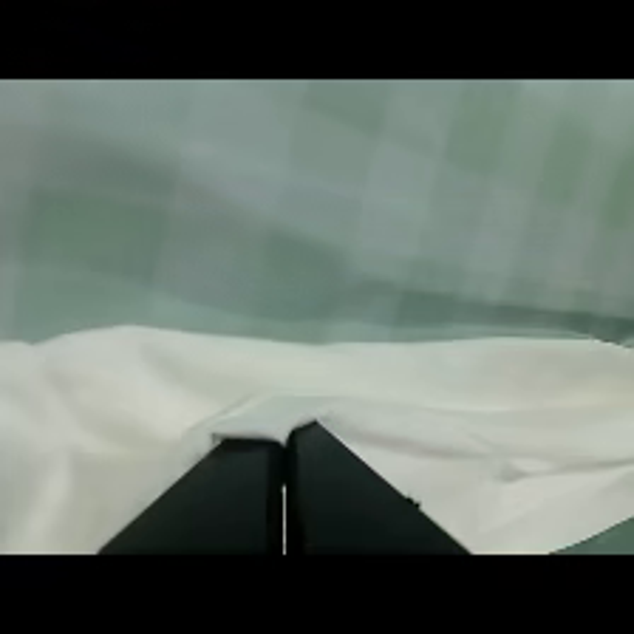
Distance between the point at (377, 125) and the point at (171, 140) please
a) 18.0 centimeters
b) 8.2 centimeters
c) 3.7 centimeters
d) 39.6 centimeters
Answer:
b
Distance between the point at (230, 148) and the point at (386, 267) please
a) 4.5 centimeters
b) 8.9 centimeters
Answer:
b
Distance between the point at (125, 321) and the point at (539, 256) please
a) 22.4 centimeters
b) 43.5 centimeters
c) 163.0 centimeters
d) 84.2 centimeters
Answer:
a
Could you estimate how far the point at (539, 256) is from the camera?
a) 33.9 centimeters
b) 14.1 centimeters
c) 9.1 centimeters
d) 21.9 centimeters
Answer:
a
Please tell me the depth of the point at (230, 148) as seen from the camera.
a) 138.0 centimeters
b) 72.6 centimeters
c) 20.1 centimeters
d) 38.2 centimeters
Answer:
c
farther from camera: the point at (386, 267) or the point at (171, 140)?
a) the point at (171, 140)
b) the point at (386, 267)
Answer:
b
